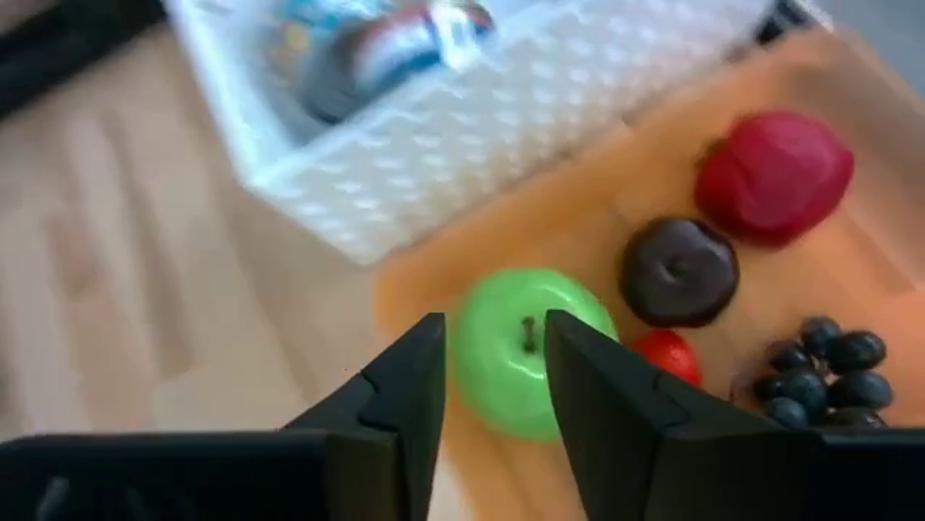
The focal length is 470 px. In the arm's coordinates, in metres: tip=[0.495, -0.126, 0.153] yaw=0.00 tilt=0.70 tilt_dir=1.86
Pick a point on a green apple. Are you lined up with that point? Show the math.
Green apple: pixel (513, 369)
Spot straight below the gripper: (537, 369)
Error right in the picture ≈ -0.010 m
Error up in the picture ≈ 0.000 m
Picture right, in the arm's axes = (cos(yaw), sin(yaw)) = (cos(0.00), sin(0.00)) = (1.000, 0.000)
Picture up, in the arm's axes = (-sin(yaw), cos(yaw)) = (0.000, 1.000)
Move = error right × picture right + error up × picture up = -0.010 × (1.000, 0.000) + 0.000 × (0.000, 1.000) = (-0.010, 0.000) m
New position = tip + move = (0.495, -0.126) + (-0.010, 0.000) = (0.485, -0.126) m
Distance to move = √((-0.010)² + 0.000²) = 0.010 m
Lined up (within 0.02 m)? 0.010 < 0.02, so yes
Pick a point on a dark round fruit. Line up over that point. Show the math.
Dark round fruit: pixel (680, 271)
Spot straight below the gripper: (537, 369)
Error right in the picture ≈ 0.065 m
Error up in the picture ≈ 0.045 m
Picture right, in the arm's axes = (cos(yaw), sin(yaw)) = (cos(0.00), sin(0.00)) = (1.000, 0.000)
Picture up, in the arm's axes = (-sin(yaw), cos(yaw)) = (0.000, 1.000)
Move = error right × picture right + error up × picture up = 0.065 × (1.000, 0.000) + 0.045 × (0.000, 1.000) = (0.065, 0.045) m
New position = tip + move = (0.495, -0.126) + (0.065, 0.045) = (0.560, -0.081) m
Distance to move = √(0.065² + 0.045²) = 0.079 m
Already lined up (within 0.02 m)? 0.079 ≥ 0.02, so no
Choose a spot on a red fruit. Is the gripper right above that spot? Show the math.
Red fruit: pixel (773, 174)
Spot straight below the gripper: (537, 369)
Error right in the picture ≈ 0.108 m
Error up in the picture ≈ 0.085 m
Picture right, in the arm's axes = (cos(yaw), sin(yaw)) = (cos(0.00), sin(0.00)) = (1.000, 0.000)
Picture up, in the arm's axes = (-sin(yaw), cos(yaw)) = (0.000, 1.000)
Move = error right × picture right + error up × picture up = 0.108 × (1.000, 0.000) + 0.085 × (0.000, 1.000) = (0.108, 0.085) m
New position = tip + move = (0.495, -0.126) + (0.108, 0.085) = (0.603, -0.041) m
Distance to move = √(0.108² + 0.085²) = 0.137 m
Lined up (within 0.02 m)? 0.137 ≥ 0.02, so no
